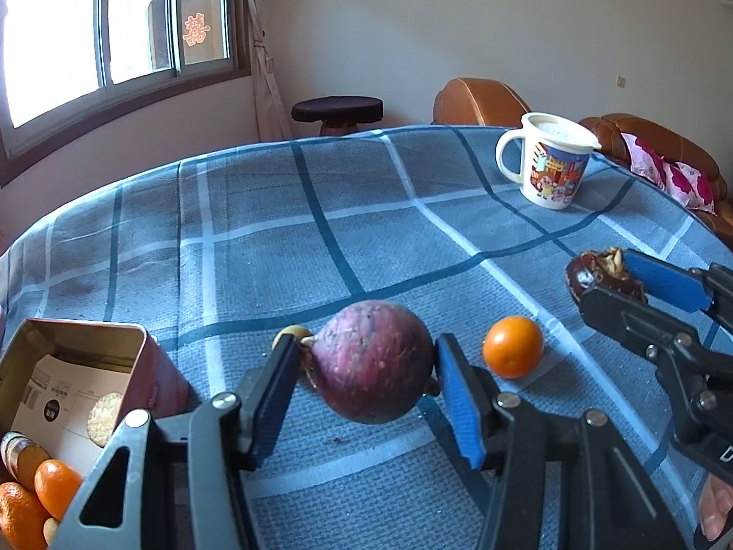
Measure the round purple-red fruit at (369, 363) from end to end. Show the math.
Actual size ≈ 4.7 cm
Opposite edges: (327, 404), (418, 318)
Size in the image = √((418 − 327)² + (404 − 318)²) = 125 px
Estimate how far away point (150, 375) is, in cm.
11.7
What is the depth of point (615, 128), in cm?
162.5
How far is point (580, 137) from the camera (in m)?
0.282
